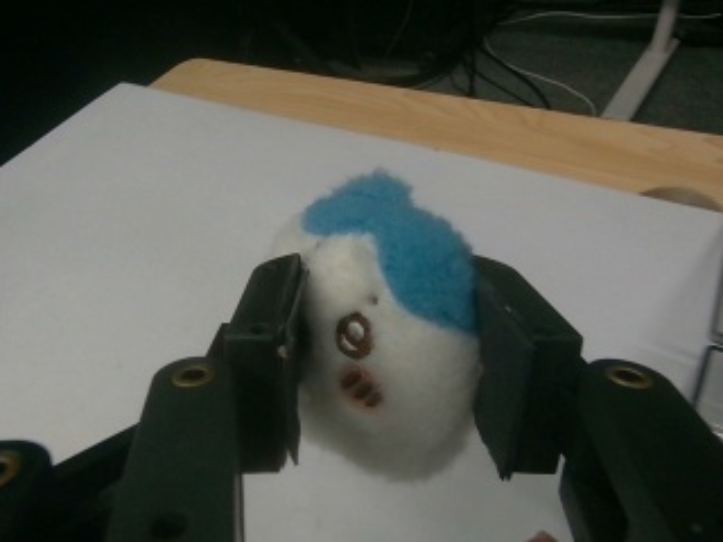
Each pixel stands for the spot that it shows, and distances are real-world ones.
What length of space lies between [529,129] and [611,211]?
0.121m

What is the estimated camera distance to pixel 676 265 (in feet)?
0.862

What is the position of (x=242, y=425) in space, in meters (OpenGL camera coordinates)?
(-0.019, -0.024, -0.076)

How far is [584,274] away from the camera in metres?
0.268

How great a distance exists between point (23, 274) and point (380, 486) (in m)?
0.308

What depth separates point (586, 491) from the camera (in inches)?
2.82

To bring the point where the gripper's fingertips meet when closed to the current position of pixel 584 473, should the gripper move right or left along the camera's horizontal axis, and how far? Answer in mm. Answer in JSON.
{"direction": "right", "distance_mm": 30}

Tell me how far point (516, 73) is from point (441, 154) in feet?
4.524

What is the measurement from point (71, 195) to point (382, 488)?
362mm

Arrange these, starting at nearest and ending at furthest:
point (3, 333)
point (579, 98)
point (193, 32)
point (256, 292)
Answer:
1. point (256, 292)
2. point (3, 333)
3. point (193, 32)
4. point (579, 98)

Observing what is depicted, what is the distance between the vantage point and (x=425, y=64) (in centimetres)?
159.4

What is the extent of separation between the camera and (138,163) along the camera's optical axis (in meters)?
0.422

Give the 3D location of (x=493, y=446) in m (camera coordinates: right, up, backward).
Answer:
(0.023, -0.030, -0.087)

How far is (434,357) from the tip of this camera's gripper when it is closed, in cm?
2.7

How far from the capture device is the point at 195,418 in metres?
0.060

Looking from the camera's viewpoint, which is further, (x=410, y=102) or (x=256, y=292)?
(x=410, y=102)

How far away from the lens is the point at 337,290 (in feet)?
0.302

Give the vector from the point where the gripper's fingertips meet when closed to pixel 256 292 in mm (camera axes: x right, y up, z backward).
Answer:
(-20, 3, 27)

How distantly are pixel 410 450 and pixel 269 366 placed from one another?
38mm

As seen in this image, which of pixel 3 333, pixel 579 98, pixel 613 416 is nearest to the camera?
pixel 613 416

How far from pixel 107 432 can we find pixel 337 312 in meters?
0.220

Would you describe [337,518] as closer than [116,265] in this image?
Yes

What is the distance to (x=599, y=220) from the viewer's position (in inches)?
11.45

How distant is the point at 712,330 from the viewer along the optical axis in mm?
232

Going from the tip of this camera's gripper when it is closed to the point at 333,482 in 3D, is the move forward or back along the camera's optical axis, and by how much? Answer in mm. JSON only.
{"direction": "forward", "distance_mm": 105}

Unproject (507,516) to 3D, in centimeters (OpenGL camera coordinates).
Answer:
(5.8, -9.8, -19.9)

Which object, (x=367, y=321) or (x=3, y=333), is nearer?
(x=367, y=321)
